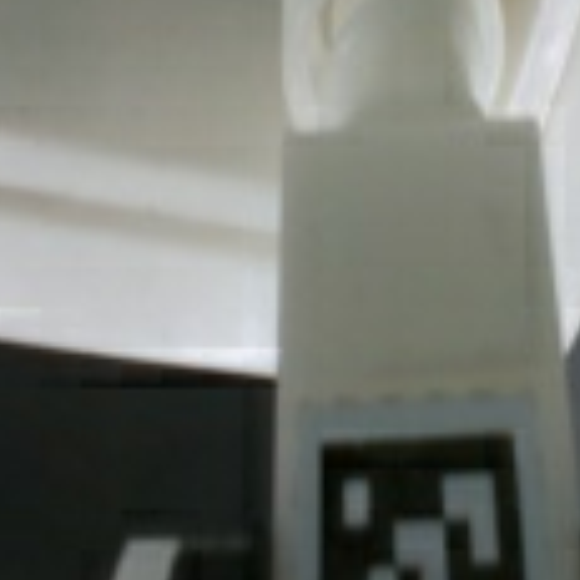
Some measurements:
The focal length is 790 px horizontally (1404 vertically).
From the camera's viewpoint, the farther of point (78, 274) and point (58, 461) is point (58, 461).
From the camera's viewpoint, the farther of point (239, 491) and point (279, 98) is point (239, 491).
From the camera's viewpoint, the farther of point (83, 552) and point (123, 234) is point (83, 552).
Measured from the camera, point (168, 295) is 5.6 inches away.
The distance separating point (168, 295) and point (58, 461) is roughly 3.8 inches.
